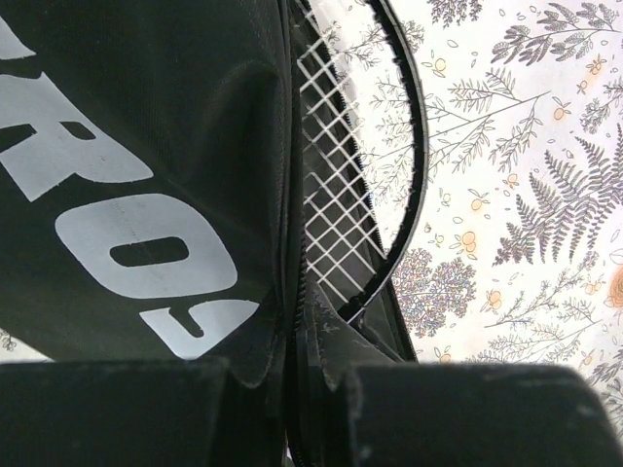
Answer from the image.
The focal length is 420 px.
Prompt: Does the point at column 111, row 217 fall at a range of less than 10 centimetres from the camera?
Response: No

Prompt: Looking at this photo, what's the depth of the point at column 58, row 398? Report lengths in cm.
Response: ~3.2 centimetres

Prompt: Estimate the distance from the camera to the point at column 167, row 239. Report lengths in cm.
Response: ~22.1 centimetres

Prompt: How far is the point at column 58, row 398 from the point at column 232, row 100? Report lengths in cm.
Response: ~18.8 centimetres

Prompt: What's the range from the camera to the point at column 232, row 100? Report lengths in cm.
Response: ~20.2 centimetres

